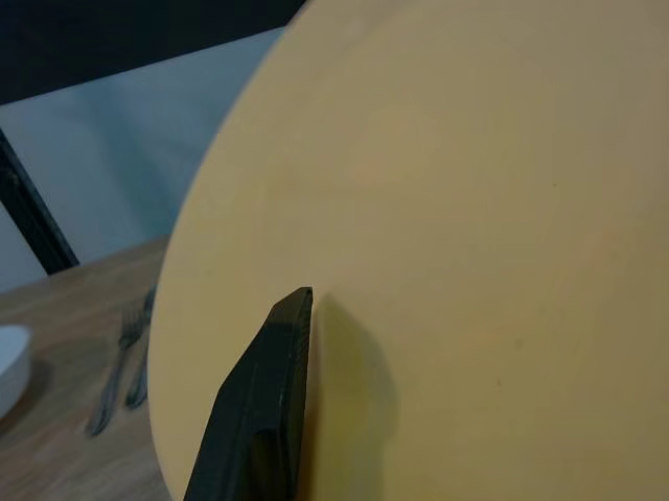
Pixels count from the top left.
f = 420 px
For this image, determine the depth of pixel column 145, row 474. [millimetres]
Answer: 264 mm
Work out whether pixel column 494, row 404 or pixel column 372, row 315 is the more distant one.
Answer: pixel column 372, row 315
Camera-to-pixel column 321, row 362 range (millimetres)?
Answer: 103 mm
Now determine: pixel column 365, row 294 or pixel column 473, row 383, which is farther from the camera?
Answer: pixel column 365, row 294
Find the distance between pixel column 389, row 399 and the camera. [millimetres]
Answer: 92 mm
